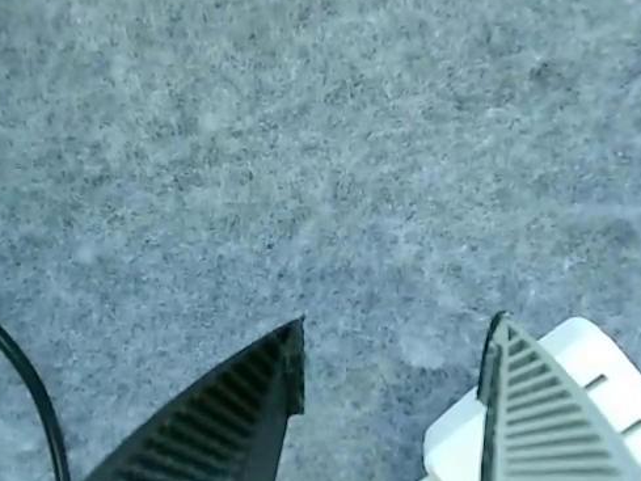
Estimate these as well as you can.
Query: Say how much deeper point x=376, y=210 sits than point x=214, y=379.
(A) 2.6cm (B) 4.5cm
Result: (B) 4.5cm
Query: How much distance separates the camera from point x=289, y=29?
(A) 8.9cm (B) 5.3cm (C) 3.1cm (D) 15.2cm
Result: (D) 15.2cm
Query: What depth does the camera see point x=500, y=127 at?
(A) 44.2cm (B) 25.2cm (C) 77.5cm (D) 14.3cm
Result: (D) 14.3cm
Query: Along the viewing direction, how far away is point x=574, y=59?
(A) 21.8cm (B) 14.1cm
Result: (B) 14.1cm
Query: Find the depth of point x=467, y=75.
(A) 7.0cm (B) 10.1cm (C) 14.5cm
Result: (C) 14.5cm
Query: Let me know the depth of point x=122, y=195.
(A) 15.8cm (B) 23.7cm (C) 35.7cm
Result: (A) 15.8cm
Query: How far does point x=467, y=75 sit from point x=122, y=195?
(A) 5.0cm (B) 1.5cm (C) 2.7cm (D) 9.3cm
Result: (D) 9.3cm
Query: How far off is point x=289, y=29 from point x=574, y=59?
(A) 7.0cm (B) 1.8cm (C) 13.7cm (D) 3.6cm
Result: (A) 7.0cm
